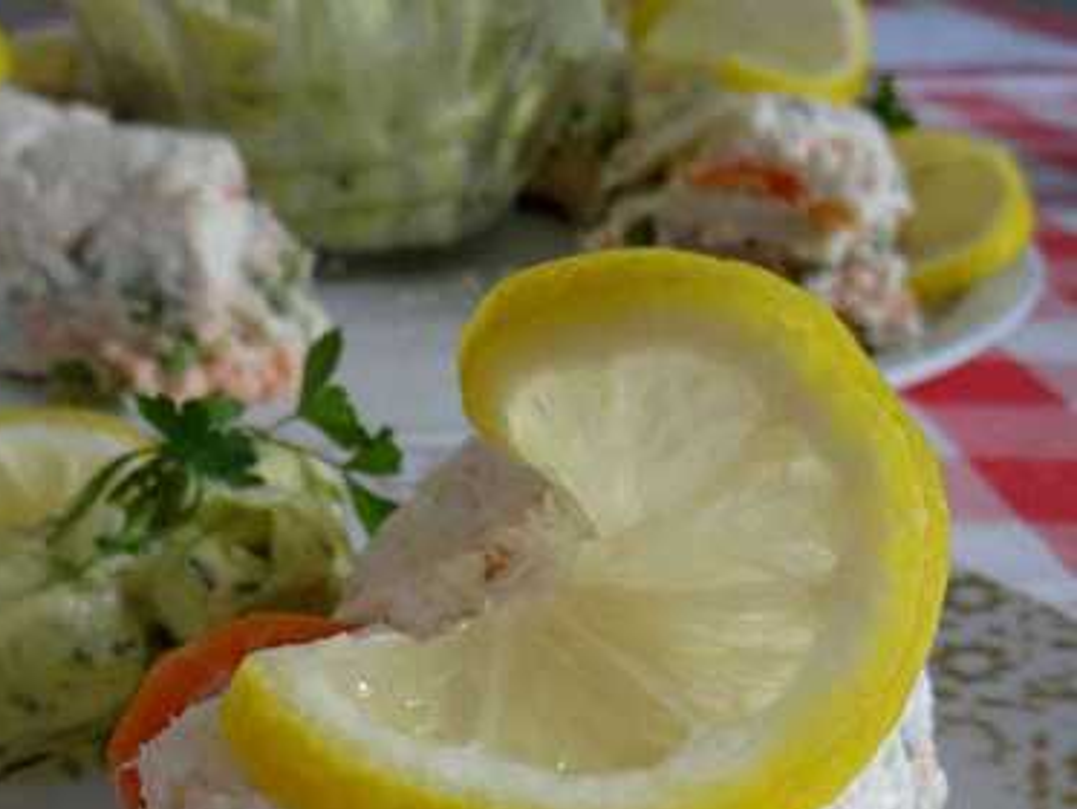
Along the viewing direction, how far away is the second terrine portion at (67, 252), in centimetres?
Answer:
About 38.9 centimetres.
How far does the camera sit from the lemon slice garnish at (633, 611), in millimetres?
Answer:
Maybe 224 millimetres.
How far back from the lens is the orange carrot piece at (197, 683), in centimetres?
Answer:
Roughly 25.3 centimetres.
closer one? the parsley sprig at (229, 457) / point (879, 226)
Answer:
The parsley sprig at (229, 457), it seems.
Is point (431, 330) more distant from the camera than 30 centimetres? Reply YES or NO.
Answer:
YES.
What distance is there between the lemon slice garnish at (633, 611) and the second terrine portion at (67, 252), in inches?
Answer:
They're about 7.2 inches apart.
